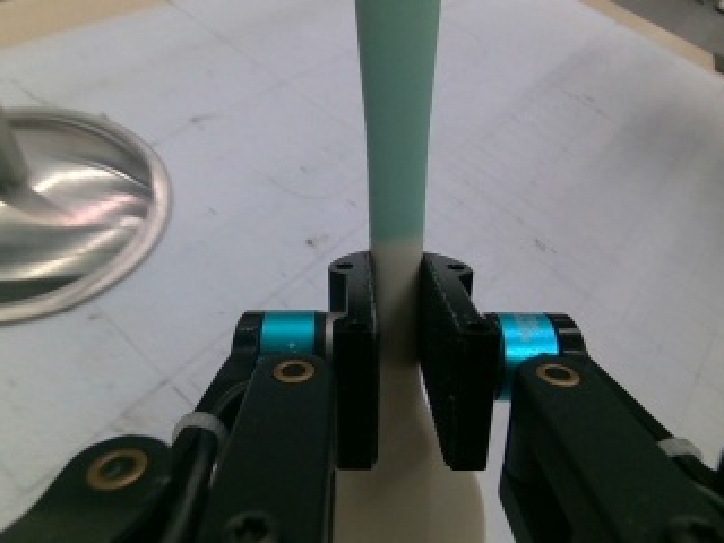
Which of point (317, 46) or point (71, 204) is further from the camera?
point (317, 46)

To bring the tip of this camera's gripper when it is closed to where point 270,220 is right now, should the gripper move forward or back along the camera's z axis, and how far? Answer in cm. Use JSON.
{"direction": "forward", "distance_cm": 16.5}

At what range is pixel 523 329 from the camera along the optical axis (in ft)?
0.264

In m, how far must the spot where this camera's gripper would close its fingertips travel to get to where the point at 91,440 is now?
0.152

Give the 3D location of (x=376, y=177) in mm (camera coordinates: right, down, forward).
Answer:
(3, -17, 88)

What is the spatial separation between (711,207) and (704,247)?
5.3 centimetres

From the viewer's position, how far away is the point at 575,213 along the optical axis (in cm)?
34.1

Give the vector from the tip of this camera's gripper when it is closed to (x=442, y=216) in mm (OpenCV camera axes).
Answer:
(44, -42, 198)

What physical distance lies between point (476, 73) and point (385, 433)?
0.398 meters

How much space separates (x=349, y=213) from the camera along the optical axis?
0.970 feet

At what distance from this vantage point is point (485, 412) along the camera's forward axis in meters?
0.076

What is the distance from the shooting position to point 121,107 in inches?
12.10

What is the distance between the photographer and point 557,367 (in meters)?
0.072

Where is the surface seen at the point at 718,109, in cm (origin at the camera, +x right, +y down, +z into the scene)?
(34.8, -15.8, 48.6)

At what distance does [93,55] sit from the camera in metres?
0.331

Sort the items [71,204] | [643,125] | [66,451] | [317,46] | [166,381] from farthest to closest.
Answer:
[643,125] > [317,46] > [71,204] > [166,381] > [66,451]

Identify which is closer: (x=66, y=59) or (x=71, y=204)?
(x=71, y=204)

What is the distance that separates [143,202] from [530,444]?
248mm

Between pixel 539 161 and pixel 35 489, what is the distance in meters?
0.357

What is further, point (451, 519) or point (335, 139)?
point (335, 139)

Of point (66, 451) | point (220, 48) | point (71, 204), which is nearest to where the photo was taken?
point (66, 451)

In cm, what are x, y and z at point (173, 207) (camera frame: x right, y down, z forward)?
(-10.5, -3.6, 27.0)

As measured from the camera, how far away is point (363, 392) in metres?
0.076

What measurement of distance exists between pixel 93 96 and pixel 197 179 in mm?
97

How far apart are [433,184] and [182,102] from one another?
17.5 centimetres

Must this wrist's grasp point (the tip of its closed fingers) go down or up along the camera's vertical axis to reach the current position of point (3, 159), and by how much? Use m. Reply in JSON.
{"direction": "up", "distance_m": 0.060}

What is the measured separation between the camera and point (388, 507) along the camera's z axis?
0.094m
